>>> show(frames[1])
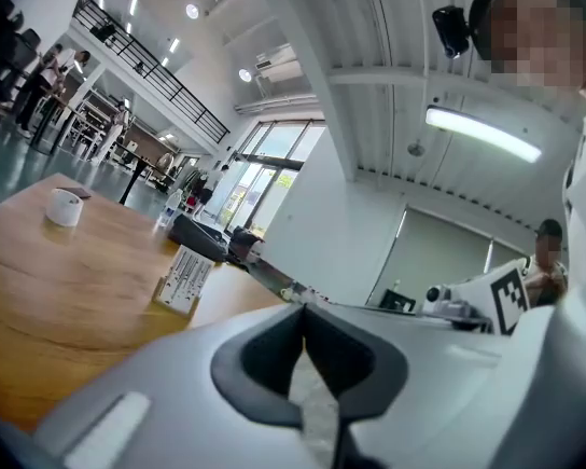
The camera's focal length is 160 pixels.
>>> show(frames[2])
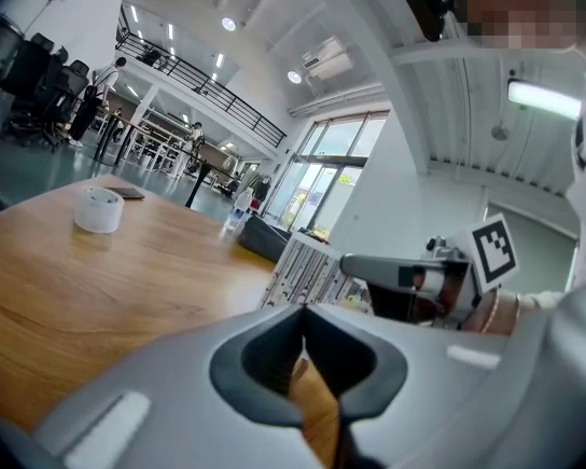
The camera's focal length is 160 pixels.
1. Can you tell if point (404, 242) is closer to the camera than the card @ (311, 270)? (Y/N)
N
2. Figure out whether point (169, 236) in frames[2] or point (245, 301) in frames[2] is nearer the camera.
Point (245, 301) in frames[2]
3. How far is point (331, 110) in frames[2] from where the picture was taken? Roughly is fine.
431 centimetres
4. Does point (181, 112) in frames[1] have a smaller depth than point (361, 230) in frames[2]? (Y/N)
N
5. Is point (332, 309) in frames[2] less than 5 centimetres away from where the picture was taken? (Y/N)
N
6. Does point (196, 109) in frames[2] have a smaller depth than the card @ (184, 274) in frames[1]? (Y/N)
N
